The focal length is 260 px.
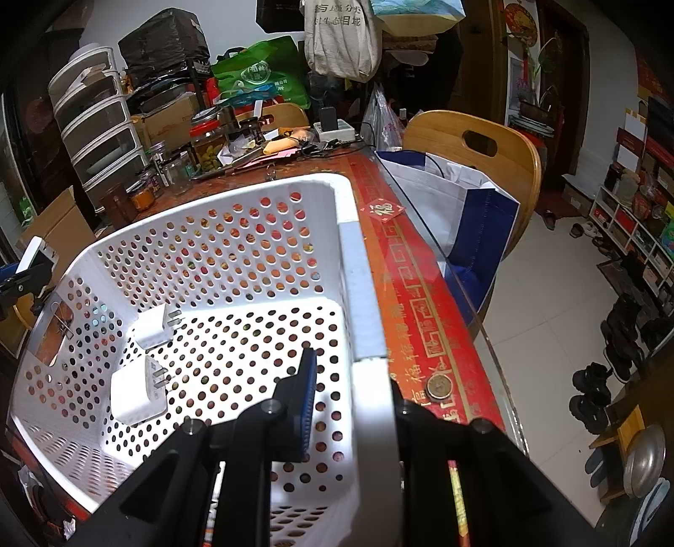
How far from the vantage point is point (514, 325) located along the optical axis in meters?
1.00

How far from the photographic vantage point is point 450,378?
0.19 meters

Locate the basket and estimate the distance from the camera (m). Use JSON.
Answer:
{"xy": [362, 295], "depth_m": 0.094}

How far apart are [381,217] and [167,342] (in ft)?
1.04

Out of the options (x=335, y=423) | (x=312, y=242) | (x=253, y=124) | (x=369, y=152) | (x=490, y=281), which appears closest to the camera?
(x=335, y=423)

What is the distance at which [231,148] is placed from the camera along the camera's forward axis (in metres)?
0.59

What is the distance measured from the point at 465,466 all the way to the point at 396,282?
216mm

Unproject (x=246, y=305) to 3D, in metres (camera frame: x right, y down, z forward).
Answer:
(-0.089, 0.017, 0.253)

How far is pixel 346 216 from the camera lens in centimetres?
12.7

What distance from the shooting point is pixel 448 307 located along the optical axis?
0.773 feet

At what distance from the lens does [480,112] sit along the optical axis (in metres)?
1.42

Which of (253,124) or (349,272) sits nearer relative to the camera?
(349,272)

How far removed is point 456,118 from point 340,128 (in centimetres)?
31.5

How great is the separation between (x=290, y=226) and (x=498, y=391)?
0.22 meters

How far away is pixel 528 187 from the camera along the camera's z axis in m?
0.34

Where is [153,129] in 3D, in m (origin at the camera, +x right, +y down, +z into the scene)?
(-0.782, -0.691, 0.759)

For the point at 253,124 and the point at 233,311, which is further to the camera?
the point at 253,124

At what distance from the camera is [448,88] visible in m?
0.78
